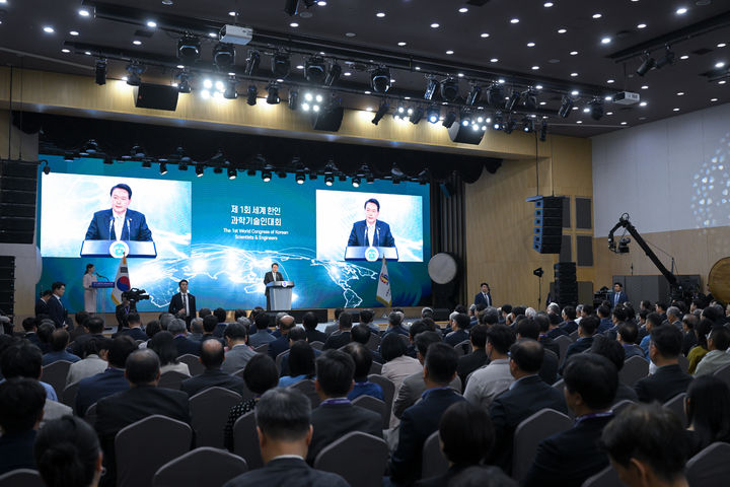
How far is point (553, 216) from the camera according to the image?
14750mm

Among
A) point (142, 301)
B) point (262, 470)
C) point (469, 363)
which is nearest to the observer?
point (262, 470)

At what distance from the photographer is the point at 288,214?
53.9 ft

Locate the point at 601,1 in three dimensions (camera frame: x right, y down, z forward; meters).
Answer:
(3.38, -3.46, 8.92)

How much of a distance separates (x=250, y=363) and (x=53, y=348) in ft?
9.66

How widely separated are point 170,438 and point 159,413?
0.41 meters

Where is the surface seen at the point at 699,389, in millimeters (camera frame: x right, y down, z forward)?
(1411, 614, 2637)

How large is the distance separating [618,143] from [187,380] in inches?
599

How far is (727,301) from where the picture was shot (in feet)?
44.7

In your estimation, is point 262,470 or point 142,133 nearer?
point 262,470

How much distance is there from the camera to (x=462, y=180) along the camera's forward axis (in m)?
17.9

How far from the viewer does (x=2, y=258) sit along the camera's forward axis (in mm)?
10555

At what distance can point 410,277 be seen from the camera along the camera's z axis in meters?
18.4

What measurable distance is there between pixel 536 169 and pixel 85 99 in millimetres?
10963

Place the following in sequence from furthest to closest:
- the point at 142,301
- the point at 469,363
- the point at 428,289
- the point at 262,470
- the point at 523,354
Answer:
the point at 428,289 → the point at 142,301 → the point at 469,363 → the point at 523,354 → the point at 262,470

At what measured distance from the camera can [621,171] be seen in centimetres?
1658

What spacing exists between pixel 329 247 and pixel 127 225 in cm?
518

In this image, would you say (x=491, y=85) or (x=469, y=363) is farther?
(x=491, y=85)

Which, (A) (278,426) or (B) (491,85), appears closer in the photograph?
(A) (278,426)

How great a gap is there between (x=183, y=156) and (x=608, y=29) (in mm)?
8734

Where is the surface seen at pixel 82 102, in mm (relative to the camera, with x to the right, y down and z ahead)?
(-5229, -2601, 11562)

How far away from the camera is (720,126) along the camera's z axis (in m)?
14.4

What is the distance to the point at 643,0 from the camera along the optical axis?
8914 mm
